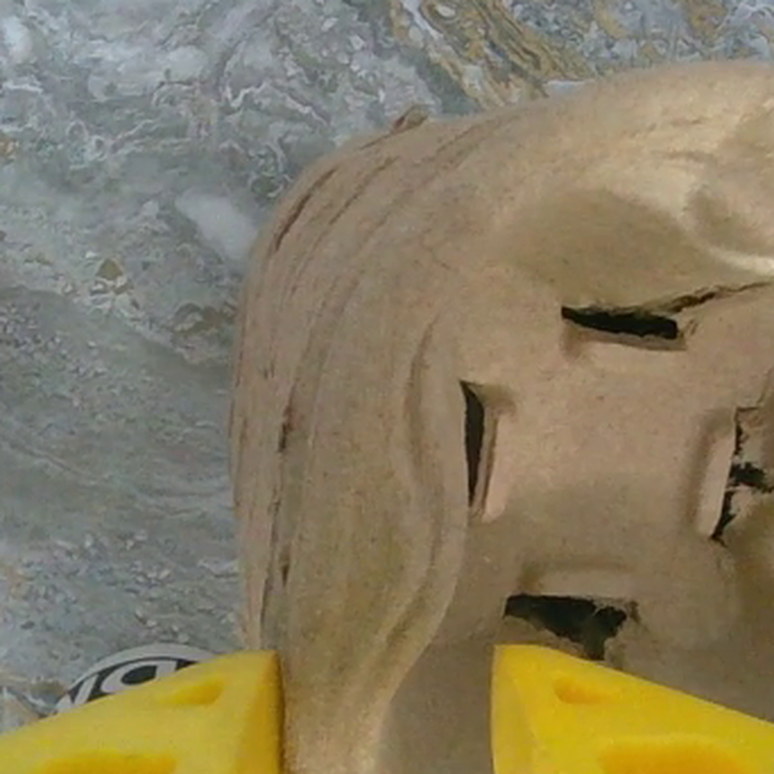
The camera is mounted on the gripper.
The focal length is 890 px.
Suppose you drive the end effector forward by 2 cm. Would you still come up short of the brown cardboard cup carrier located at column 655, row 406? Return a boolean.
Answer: true
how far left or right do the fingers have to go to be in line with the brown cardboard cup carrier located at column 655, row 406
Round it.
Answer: 0.04 m to the right
